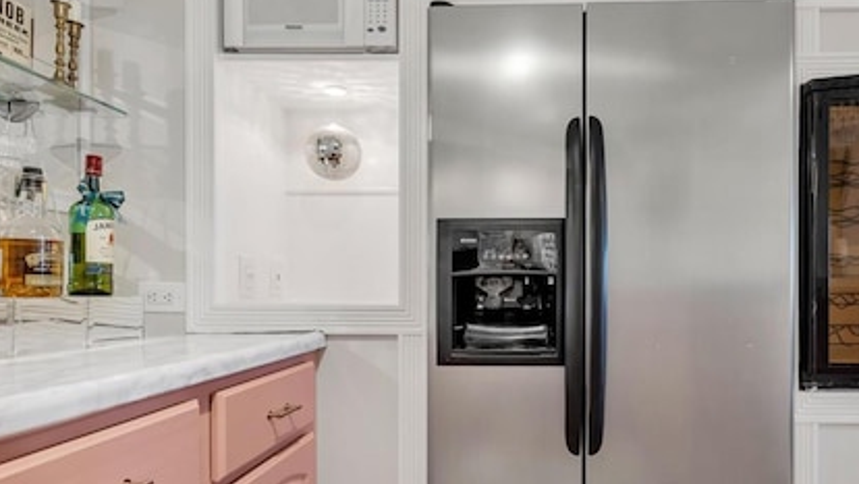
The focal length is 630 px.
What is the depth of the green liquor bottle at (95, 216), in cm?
157.1
